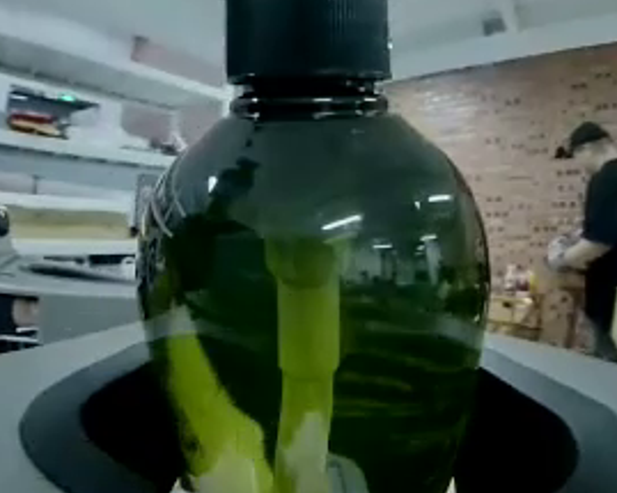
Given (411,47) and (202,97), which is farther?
(411,47)

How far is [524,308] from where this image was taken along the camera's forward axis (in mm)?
2266

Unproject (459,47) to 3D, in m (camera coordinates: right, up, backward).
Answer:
(1.690, 2.122, -3.176)

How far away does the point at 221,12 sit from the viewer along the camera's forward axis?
9.717 ft

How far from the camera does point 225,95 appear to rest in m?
2.23

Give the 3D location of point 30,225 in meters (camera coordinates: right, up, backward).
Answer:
(-1.327, 0.033, -1.440)

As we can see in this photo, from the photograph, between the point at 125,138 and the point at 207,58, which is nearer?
the point at 125,138

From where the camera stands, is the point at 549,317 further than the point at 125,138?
Yes

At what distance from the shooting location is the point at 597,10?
7.724 feet

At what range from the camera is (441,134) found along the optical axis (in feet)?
11.39

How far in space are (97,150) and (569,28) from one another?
409.6cm

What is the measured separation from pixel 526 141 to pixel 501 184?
0.50 m

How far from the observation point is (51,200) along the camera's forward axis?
4.917ft

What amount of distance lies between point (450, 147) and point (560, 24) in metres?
1.74

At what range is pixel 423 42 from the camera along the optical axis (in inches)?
135.94

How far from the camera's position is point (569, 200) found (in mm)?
2758

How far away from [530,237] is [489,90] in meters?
1.55
